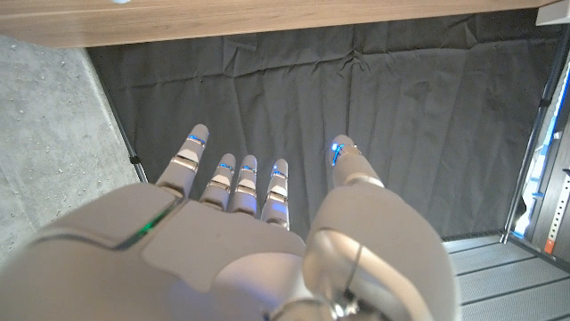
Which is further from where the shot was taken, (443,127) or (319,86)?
(443,127)

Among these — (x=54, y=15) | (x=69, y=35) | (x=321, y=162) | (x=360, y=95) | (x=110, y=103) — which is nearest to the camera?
(x=54, y=15)

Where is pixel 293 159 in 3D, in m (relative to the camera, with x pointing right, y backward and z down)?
(0.047, -0.759, -0.022)

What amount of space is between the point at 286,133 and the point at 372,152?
371mm

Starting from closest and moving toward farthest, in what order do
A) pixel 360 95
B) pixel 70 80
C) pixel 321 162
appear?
1. pixel 70 80
2. pixel 360 95
3. pixel 321 162

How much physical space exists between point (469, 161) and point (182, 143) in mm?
1207

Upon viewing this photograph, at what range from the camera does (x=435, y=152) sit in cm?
84.6

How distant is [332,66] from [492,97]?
0.696 m

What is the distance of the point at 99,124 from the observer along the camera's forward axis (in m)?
0.591

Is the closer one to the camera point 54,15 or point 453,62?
point 54,15

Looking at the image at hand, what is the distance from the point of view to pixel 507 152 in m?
0.909

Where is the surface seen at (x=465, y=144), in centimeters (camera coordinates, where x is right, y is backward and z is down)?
(79.8, -85.5, -8.2)

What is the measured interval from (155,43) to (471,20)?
101.7 centimetres

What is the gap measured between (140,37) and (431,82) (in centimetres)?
92.3

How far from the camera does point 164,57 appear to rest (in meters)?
0.559

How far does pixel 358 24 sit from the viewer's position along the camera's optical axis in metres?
0.622

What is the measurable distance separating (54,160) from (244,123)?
46.8 cm

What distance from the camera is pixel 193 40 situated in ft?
1.824

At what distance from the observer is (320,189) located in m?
0.827

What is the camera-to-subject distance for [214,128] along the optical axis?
2.177 feet

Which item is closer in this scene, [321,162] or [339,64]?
[339,64]

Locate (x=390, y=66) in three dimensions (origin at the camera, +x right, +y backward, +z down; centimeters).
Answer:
(38.2, -69.0, -31.9)

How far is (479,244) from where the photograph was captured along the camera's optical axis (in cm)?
105.6
